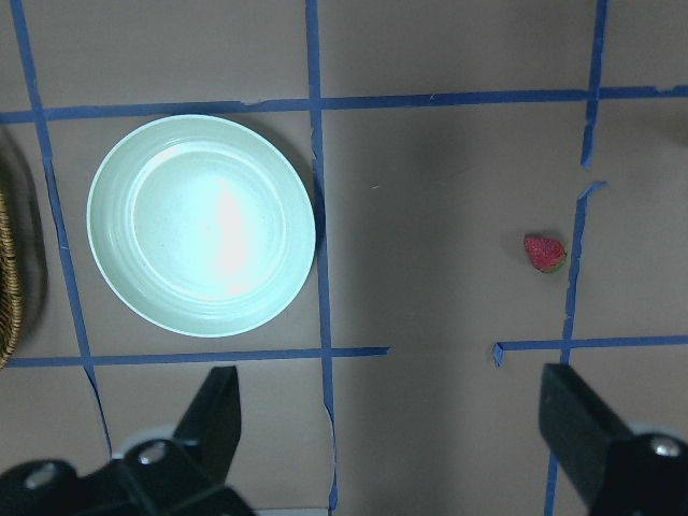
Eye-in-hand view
Question: Moving forward 120 mm along where it's aimed, does the hand stay short of the small red strawberry @ (x=545, y=252)?
Answer: yes

Question: How far sideways must you move the gripper to be aligned with the small red strawberry @ (x=545, y=252)? No need to be exact.
Answer: 154 mm to the right

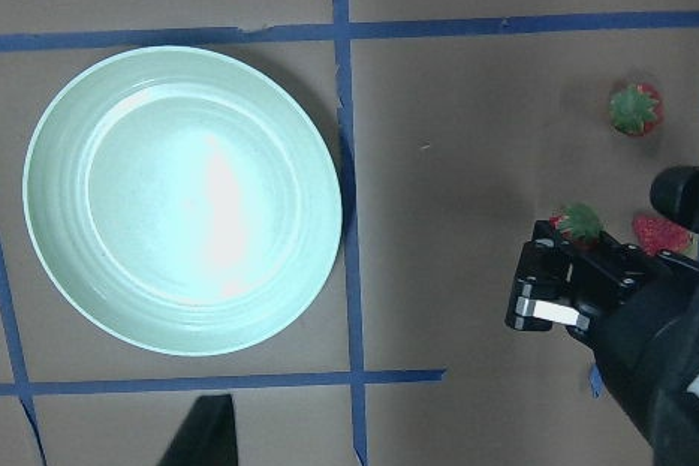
Question: Moving forward 700 mm along where it's aimed, does the hand stay short of the small red strawberry @ (x=656, y=233)?
Answer: no

Question: How far sideways must you move the gripper to be aligned with the small red strawberry @ (x=656, y=233)? No need to be exact.
Answer: 151 mm to the right

